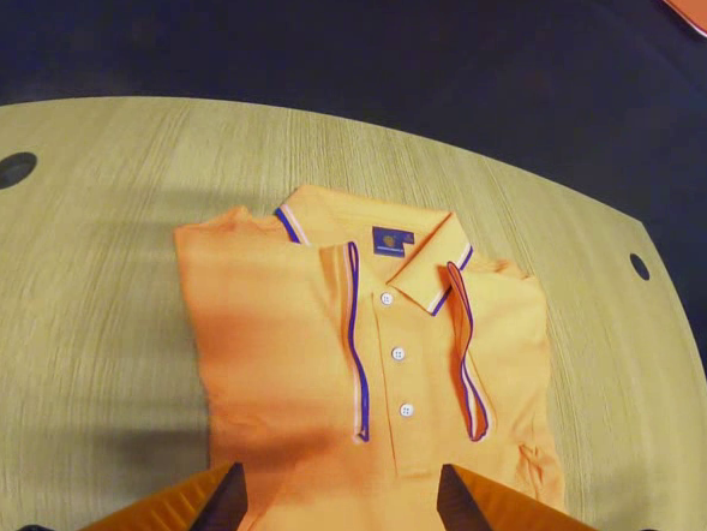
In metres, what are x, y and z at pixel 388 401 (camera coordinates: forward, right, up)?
(0.238, 0.024, -0.101)

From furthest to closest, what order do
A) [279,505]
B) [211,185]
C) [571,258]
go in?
1. [571,258]
2. [211,185]
3. [279,505]

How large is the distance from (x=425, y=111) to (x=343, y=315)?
0.321 metres

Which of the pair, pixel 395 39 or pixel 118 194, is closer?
pixel 118 194

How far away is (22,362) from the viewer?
0.555 feet

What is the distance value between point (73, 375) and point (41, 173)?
22.2 centimetres

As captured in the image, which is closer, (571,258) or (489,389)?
(489,389)

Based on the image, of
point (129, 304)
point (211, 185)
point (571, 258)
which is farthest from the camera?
point (571, 258)

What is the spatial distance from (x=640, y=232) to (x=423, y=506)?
2.233 feet

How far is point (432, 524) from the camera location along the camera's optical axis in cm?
19.1

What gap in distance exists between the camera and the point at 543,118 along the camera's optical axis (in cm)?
42.3

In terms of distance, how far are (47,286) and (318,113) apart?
1.170ft

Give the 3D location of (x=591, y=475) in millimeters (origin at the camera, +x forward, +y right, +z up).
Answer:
(252, 224, -207)

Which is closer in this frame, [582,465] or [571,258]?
[582,465]

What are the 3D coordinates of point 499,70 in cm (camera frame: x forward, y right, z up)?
(36.6, 16.6, 26.0)

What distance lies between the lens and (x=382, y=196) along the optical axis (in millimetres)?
369

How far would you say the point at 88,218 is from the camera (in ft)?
0.815

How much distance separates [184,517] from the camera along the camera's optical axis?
0.282 feet

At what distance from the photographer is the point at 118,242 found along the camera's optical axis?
0.808 feet

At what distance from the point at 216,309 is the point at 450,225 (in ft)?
0.751

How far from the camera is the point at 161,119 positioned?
343mm

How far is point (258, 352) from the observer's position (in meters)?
0.225

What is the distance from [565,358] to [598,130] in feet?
1.137
